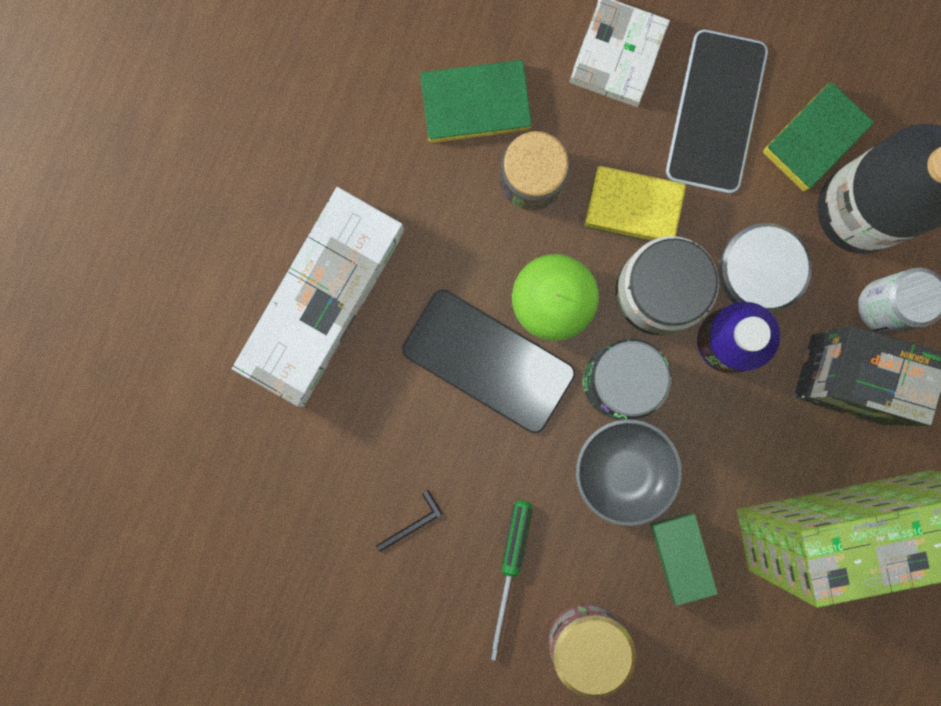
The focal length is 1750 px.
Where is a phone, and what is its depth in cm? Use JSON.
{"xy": [488, 361], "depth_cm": 168.0}
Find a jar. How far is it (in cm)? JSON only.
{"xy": [534, 170], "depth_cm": 158.8}
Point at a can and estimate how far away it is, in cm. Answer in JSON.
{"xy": [765, 267], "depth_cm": 165.7}
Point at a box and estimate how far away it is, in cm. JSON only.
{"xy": [871, 376], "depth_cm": 151.1}
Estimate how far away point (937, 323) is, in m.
1.691
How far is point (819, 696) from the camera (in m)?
1.678
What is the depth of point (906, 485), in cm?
156.8
